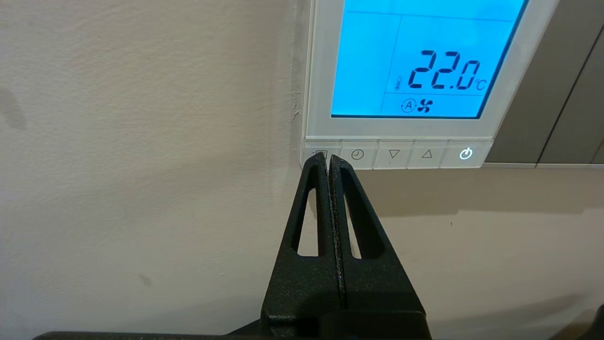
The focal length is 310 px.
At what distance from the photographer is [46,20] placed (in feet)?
0.349

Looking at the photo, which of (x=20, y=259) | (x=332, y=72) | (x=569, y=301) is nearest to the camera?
(x=332, y=72)

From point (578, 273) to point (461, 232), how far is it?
0.420ft

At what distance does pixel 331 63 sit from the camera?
10.9 cm

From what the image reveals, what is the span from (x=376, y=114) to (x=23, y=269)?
0.205 metres

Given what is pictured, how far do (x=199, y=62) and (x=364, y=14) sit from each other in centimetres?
6.4

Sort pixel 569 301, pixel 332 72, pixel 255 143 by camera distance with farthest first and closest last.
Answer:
pixel 569 301
pixel 255 143
pixel 332 72

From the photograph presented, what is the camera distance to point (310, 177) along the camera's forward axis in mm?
114

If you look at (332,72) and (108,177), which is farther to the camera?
(108,177)

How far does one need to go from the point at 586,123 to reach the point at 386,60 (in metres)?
0.104

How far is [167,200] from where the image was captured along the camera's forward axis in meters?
0.154

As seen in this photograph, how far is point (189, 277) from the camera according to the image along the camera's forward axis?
18.9 cm

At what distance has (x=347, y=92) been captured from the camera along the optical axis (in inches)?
4.57

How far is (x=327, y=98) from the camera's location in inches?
4.58

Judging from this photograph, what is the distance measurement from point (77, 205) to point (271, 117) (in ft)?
0.350

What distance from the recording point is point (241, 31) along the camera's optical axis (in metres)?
0.115

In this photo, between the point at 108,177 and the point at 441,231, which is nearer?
the point at 108,177

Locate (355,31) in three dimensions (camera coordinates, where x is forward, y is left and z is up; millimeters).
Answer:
(105, -18, 49)

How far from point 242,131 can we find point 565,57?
136mm

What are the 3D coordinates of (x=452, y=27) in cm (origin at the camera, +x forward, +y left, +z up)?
(10.7, -5.3, 5.2)

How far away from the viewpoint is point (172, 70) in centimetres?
12.0

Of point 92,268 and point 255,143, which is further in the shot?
point 92,268

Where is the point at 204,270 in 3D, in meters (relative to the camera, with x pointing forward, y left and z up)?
(0.186, 0.060, -0.059)
